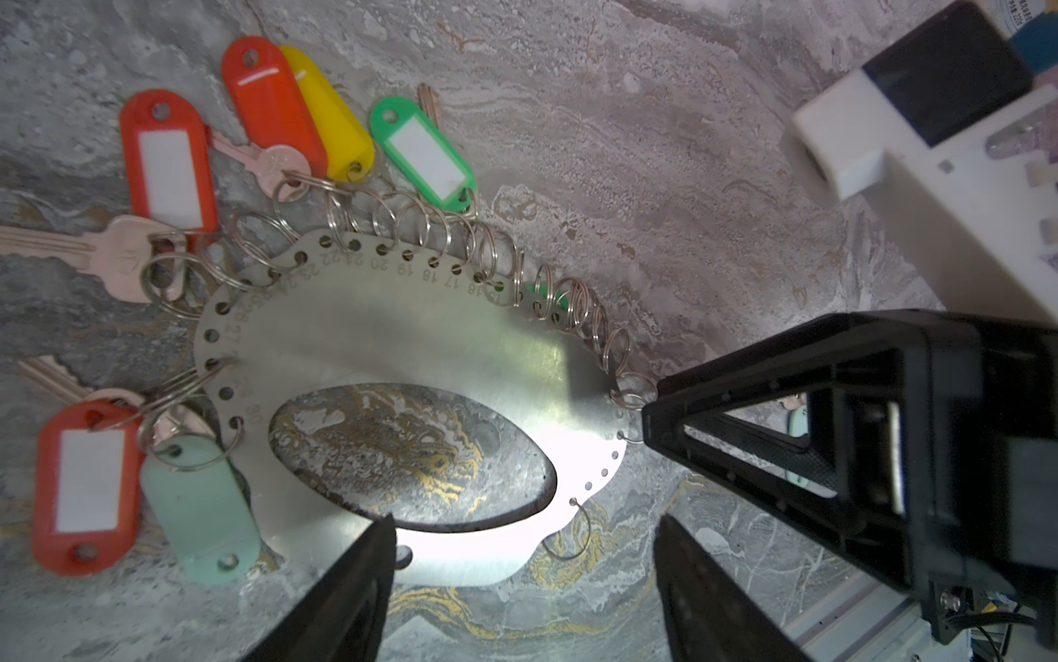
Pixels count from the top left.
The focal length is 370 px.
The green tag seen at (420, 150) less wide than 10 mm? Answer: no
What depth does the camera see the green tag seen at (420, 150) at? Answer: 150 mm
What's the depth to the red tag seen at (255, 67)? Answer: 128 mm
